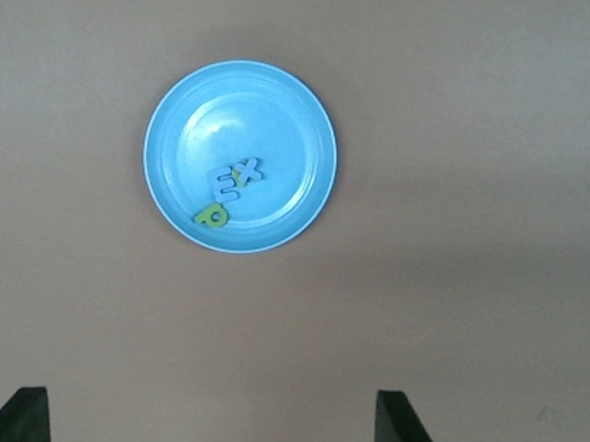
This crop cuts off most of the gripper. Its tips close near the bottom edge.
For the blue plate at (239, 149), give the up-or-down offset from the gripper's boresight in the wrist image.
Offset is 9.1 cm up.

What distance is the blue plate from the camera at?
Close to 59.4 cm.

